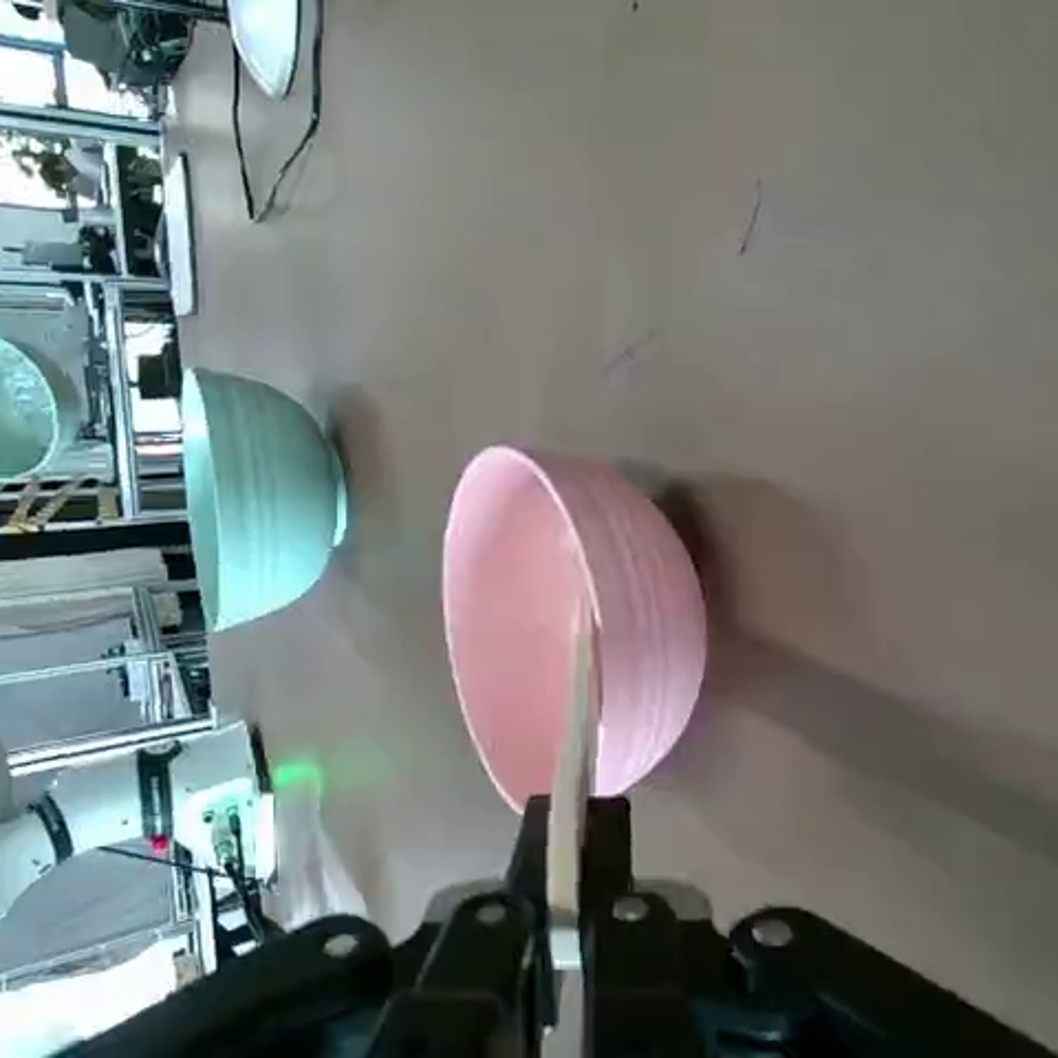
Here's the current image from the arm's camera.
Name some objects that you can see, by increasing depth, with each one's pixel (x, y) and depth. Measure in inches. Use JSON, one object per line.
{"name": "pink bowl", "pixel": [530, 538], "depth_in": 12.4}
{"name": "mint green bowl", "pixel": [267, 503], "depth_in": 22.8}

